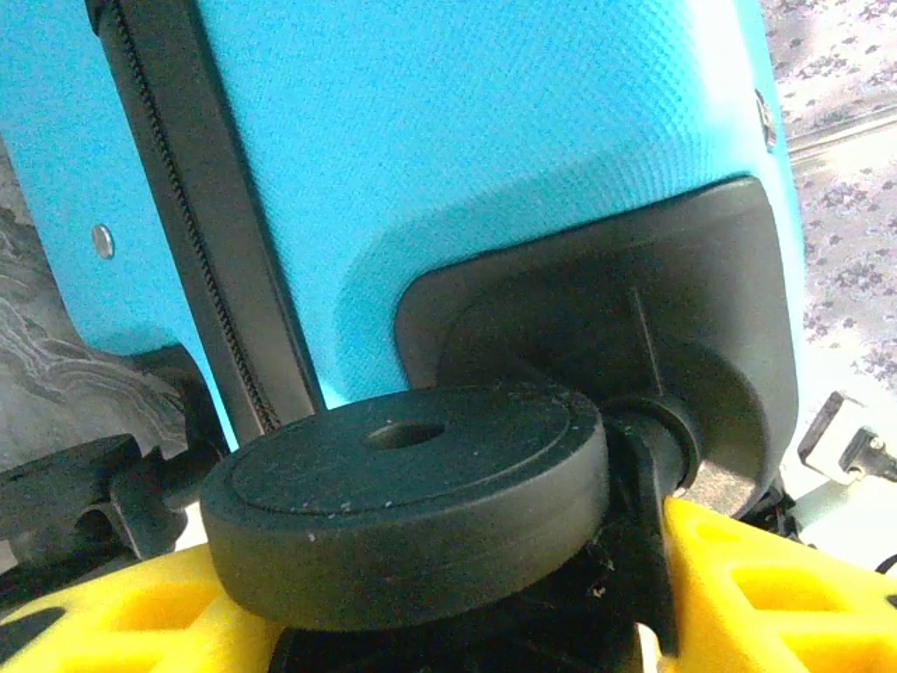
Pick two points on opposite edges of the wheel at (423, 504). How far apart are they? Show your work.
Actual size ~ 4.8 cm
Opposite edges: (210, 551), (607, 465)
Size in pixels = sqrt((607 - 210)**2 + (551 - 465)**2) = 406 px
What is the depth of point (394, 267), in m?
0.12
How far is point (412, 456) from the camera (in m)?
0.07
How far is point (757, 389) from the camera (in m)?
0.11
